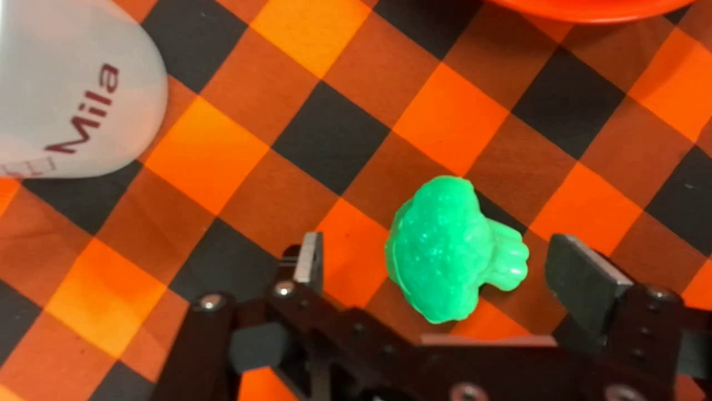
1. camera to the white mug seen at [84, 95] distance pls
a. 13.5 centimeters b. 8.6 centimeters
a
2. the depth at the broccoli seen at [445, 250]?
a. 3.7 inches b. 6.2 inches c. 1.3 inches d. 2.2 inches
b
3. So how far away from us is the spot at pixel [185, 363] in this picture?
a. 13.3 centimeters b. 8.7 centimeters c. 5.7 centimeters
b
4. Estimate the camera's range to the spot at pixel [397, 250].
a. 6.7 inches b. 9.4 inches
a
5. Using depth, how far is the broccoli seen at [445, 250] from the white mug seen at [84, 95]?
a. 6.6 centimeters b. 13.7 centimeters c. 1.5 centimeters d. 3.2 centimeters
b
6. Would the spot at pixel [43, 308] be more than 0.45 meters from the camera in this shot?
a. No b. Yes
a
